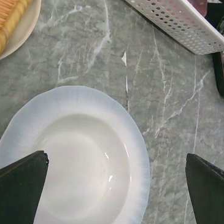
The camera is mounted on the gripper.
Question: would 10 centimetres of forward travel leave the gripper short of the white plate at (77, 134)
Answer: Nope

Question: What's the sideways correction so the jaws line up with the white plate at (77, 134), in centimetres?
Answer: From here, 4.9 centimetres left.

